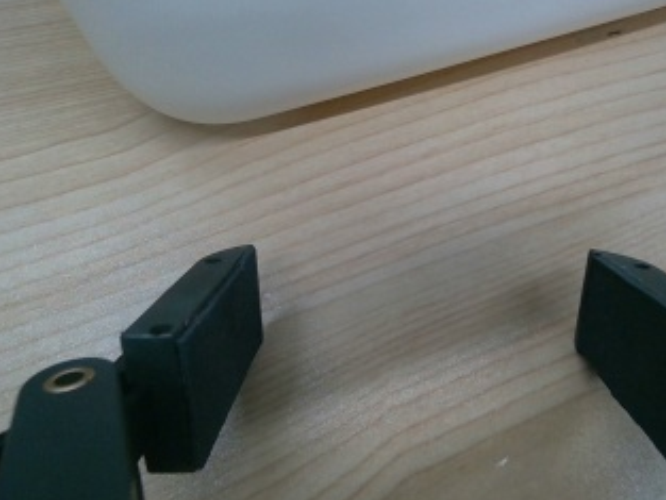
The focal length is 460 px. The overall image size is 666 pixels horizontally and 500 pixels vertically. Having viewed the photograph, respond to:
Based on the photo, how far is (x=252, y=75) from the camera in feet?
0.382

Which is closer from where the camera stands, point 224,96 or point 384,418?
point 384,418

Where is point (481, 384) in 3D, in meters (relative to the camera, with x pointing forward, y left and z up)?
(0.100, -0.033, -0.030)

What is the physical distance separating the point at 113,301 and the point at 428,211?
82mm

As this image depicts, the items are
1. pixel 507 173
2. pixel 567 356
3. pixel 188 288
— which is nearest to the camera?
pixel 188 288

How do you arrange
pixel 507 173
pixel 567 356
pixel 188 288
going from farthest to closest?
pixel 507 173, pixel 567 356, pixel 188 288

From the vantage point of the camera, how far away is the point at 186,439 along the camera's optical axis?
0.067 meters

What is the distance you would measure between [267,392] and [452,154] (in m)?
0.081

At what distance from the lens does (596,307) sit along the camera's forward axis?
80mm

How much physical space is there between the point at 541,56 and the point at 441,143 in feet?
0.171

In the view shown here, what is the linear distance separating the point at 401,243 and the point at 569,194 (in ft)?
0.161

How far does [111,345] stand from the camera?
11.1 centimetres

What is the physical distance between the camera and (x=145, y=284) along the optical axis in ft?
0.386

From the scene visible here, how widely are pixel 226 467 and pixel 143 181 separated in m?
0.079

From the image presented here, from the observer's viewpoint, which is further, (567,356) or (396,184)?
(396,184)

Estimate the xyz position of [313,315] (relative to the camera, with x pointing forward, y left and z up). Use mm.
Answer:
(111, 4, -16)

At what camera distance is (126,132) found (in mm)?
142

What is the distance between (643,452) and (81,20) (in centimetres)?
15.7

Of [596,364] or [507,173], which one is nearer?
[596,364]

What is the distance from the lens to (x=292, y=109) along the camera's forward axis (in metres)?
0.143

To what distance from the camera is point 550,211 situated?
0.390ft

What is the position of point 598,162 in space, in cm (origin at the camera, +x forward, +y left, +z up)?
(12.5, -7.6, 2.5)

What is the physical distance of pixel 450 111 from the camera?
0.452 feet
